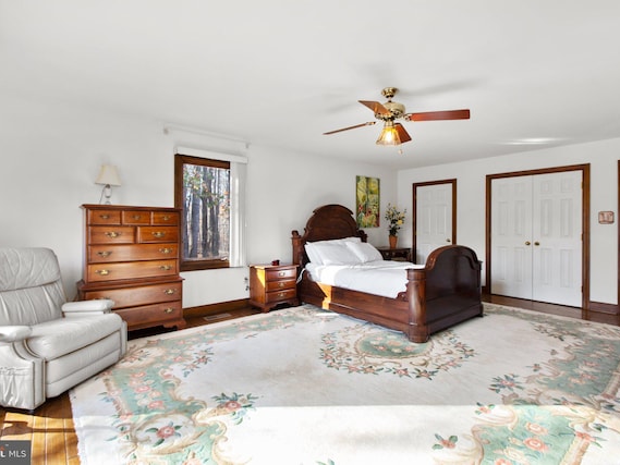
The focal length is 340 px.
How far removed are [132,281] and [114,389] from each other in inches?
50.6

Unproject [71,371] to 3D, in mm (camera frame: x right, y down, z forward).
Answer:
(-1679, 982, 2338)

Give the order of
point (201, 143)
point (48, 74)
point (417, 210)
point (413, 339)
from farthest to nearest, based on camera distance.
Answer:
point (417, 210), point (201, 143), point (413, 339), point (48, 74)

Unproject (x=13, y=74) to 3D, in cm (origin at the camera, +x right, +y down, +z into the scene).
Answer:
(-246, -131, 274)

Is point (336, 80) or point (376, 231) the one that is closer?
point (336, 80)

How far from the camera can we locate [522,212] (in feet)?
18.1

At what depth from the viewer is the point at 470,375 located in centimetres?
269

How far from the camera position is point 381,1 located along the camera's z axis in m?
1.84

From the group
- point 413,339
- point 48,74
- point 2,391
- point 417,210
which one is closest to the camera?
point 2,391

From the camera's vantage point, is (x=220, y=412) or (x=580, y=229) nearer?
(x=220, y=412)

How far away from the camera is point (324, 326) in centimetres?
401

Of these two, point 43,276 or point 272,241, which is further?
point 272,241

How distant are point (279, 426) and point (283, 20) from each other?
2420mm

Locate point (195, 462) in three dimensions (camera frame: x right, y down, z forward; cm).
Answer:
(-58, 116, 169)

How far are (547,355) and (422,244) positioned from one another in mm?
3868

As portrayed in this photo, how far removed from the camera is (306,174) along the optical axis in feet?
18.4

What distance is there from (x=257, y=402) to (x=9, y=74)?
3.29m

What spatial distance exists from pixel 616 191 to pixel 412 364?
4.10 metres

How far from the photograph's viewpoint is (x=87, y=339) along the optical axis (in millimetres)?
2473

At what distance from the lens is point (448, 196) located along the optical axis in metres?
6.43

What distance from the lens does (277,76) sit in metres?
2.76

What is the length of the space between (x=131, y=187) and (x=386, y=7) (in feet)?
10.8

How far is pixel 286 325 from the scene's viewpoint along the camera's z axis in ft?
13.2
